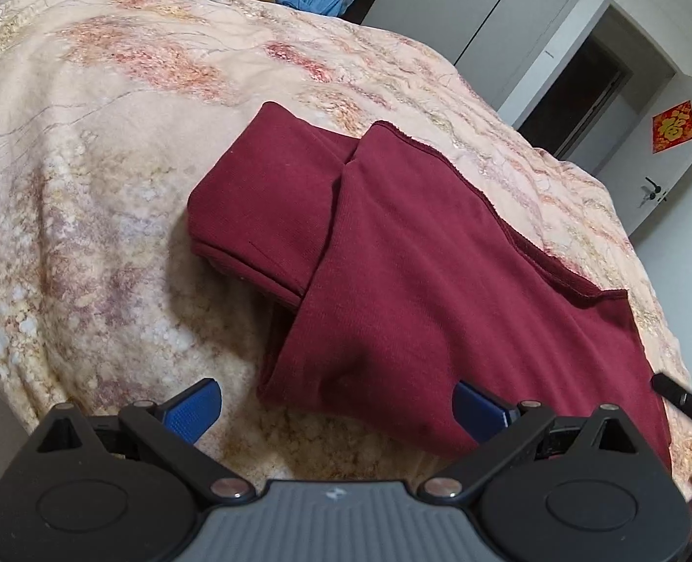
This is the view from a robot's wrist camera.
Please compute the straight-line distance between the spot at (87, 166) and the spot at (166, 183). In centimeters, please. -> 5.8 cm
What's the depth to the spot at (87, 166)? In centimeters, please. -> 17.6 cm
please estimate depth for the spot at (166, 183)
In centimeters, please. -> 19.1 cm
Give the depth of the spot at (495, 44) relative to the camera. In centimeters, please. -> 217.7 cm
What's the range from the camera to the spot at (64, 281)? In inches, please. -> 5.9 in
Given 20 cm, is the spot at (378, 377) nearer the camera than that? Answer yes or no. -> Yes
